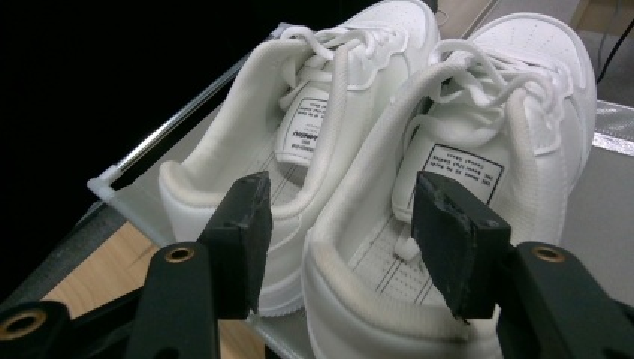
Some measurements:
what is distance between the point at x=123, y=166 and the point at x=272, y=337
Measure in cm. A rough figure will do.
21 cm
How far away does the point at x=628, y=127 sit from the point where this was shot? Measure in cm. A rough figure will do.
51 cm
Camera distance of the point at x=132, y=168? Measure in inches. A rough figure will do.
12 in
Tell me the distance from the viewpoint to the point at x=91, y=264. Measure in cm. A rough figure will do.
47 cm
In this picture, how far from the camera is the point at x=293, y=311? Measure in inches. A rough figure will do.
7 in
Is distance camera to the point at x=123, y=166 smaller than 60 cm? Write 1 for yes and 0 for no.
1
